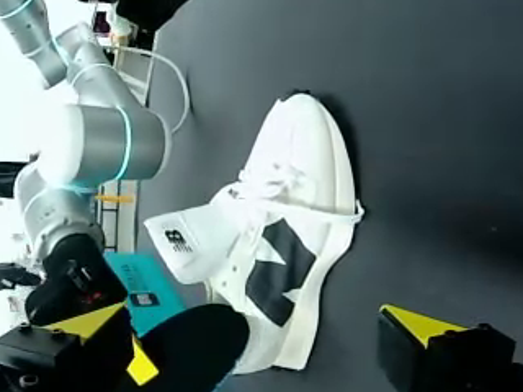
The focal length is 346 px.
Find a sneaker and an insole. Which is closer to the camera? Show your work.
Sneaker: at (288, 214), depth ≈ 28.4 cm
Insole: at (173, 363), depth ≈ 25.6 cm
Compare the depths: 25.6 < 28.4
Answer: insole
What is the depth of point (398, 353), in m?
0.08
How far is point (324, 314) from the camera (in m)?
0.32
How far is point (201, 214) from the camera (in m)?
0.29
